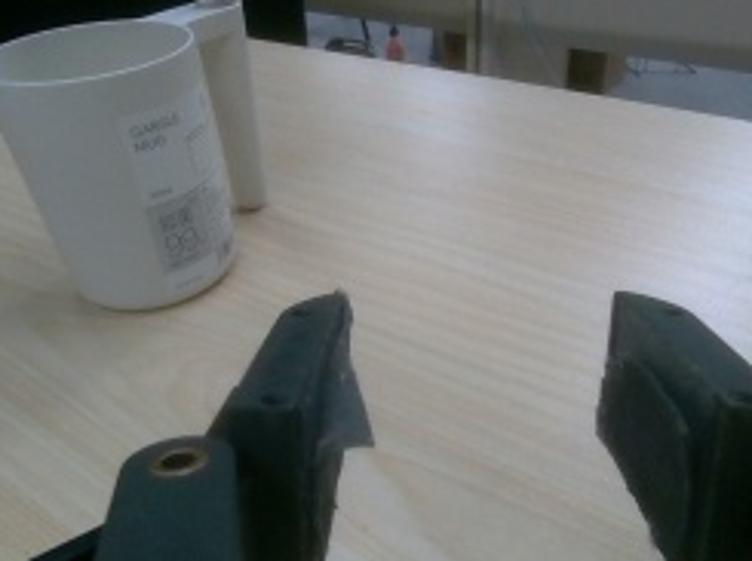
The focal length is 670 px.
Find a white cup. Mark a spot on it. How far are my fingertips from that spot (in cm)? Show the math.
Where the fingertips would meet: at (471, 339), depth ≈ 11.2 cm
White cup: at (93, 87), depth ≈ 21.5 cm
Ahead = object depth − fingertip depth = 21.5 − 11.2 = 10.3 cm
Right of the fingertips ≈ -11.4 cm
Down from the fingertips ≈ -7.5 cm
Total distance = √(ahead² + right² + down²) = √(10.3² + (-11.4)² + (-7.5)²) = 17.1 cm
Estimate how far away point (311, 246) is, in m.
0.309
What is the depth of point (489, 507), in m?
0.192
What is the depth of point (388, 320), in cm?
26.3
